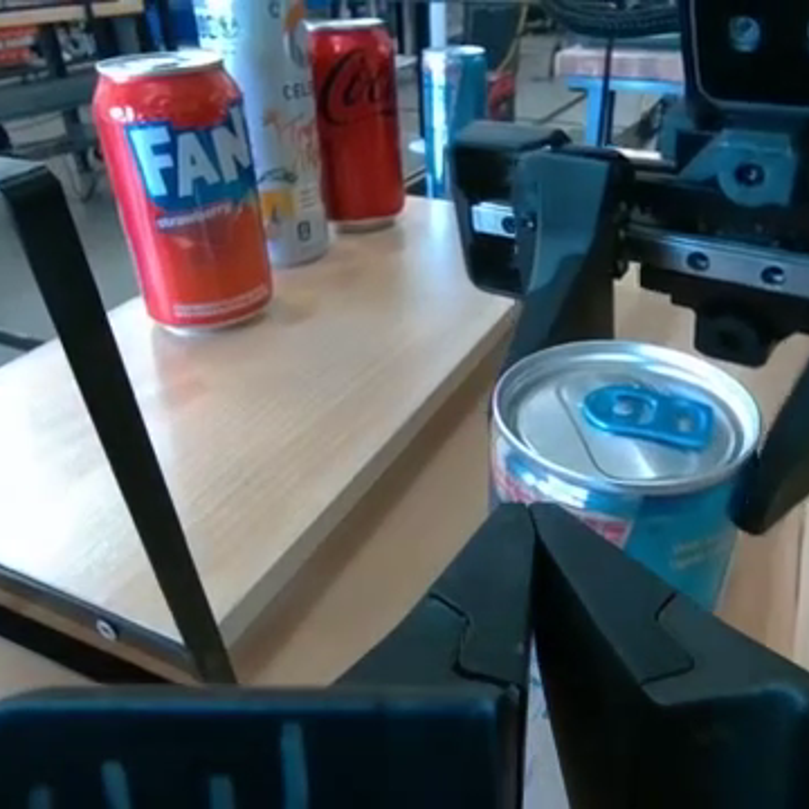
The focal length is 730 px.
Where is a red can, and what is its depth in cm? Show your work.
Pixel: (169, 113)
Edge pixels: (117, 201), (255, 176)
Size in pixels = √((255 − 117)² + (201 − 176)²) = 140 px
Actual size ≈ 6.4 cm
Depth = focal length × actual size ÷ size in pixels = 730 × 6.4 ÷ 140 = 33.4 cm
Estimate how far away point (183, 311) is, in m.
0.36
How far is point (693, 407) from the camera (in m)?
0.14
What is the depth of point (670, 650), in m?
0.06
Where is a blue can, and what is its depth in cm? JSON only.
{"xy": [452, 66], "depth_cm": 58.9}
